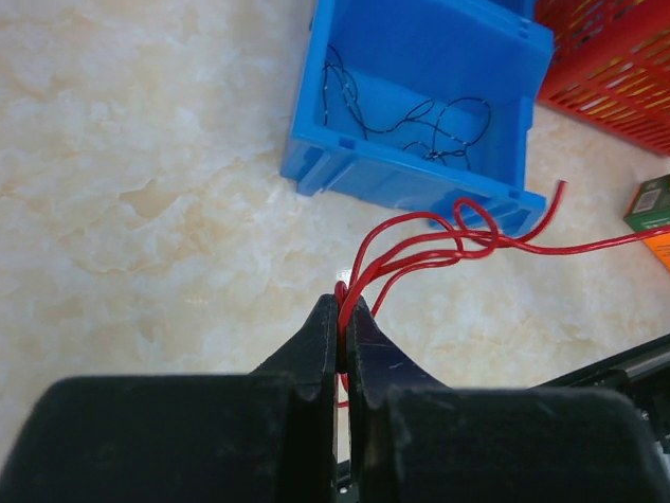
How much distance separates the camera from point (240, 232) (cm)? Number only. 34.7
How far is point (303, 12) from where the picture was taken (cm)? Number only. 40.0
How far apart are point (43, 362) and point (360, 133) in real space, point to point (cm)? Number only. 31.5
